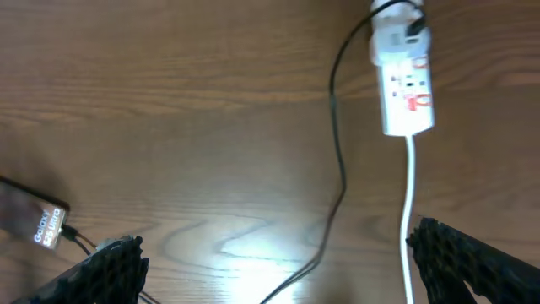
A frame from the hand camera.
> In the robot's wrist image, does the tool tip move up or down to aim at the white adapter seen at <400, 59>?
Up
> How much more must the gripper move forward for its fingers to be level with the white adapter seen at <400, 59>?
~316 mm
> Compared with the jaws, is the white adapter seen at <400, 59> on the left or the right?
Right
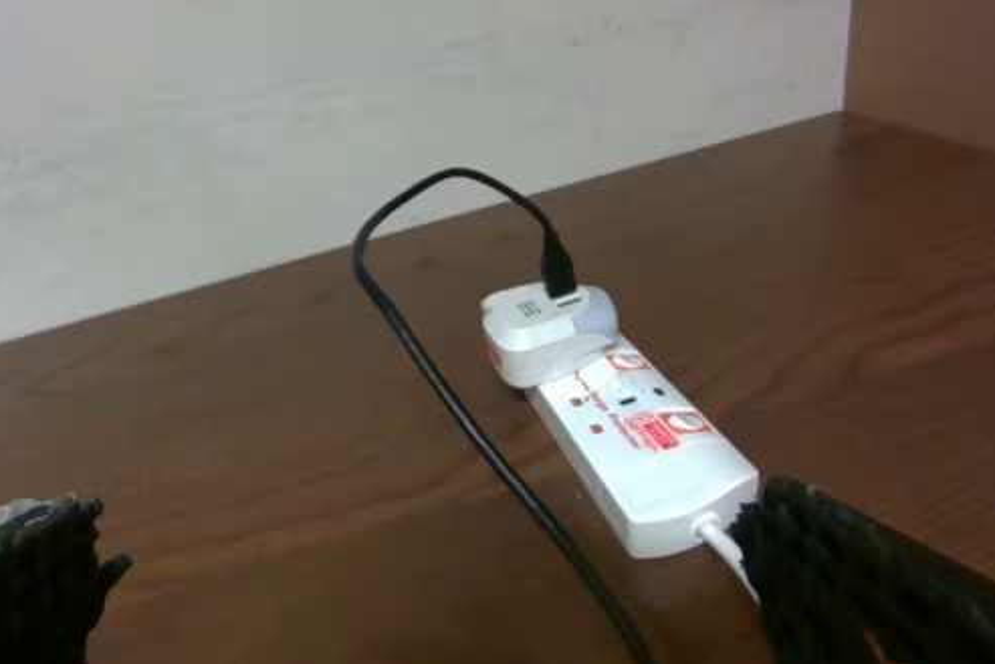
> How much more must the gripper move forward for its fingers to be level with the power strip seen at <669, 477>?
~151 mm
> Compared with the jaws, is the power strip seen at <669, 477> on the left or the right?
Right
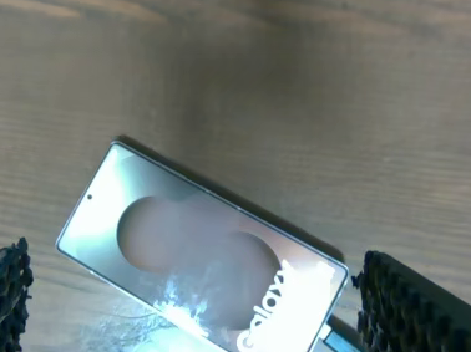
> How much more must the gripper move forward for its fingers to be level with the phone seen at <237, 275>?
~112 mm
> Compared with the jaws, is the phone seen at <237, 275> on the left or the right?
Right
